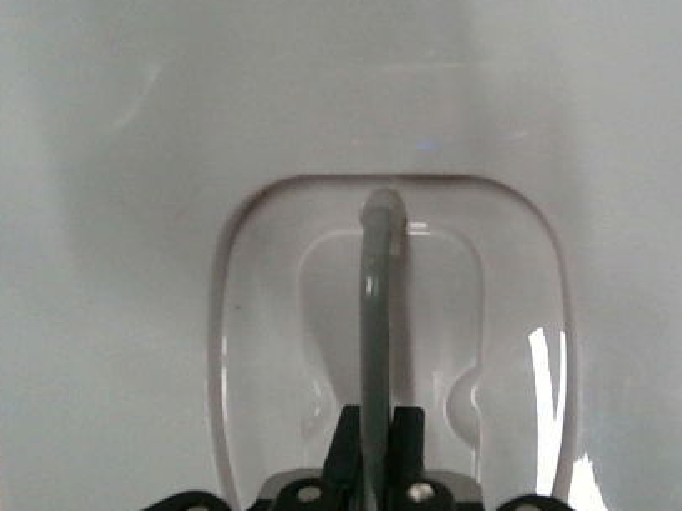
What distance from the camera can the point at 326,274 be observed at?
17.7cm

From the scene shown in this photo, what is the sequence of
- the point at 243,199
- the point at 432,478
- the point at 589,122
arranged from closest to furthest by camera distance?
the point at 432,478 → the point at 589,122 → the point at 243,199

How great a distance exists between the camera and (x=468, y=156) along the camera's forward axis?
0.16 m

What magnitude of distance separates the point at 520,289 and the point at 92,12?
12.9 centimetres

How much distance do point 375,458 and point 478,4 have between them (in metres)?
0.11

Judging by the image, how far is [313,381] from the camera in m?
0.18

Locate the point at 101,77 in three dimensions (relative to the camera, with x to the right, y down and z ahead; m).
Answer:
(-0.060, -0.045, 0.170)

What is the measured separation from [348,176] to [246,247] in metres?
0.04

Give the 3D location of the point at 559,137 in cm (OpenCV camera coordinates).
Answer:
(5.4, -2.9, 15.5)

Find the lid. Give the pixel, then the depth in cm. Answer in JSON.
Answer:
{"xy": [132, 65], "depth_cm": 16.9}

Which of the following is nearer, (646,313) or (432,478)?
(432,478)

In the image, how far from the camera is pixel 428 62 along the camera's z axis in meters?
0.15

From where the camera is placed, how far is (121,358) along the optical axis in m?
0.19

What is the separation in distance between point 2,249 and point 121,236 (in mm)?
32

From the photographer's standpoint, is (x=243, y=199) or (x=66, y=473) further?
(x=66, y=473)

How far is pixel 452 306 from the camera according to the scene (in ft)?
0.57

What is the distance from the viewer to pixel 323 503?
0.391 feet

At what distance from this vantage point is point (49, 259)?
186mm
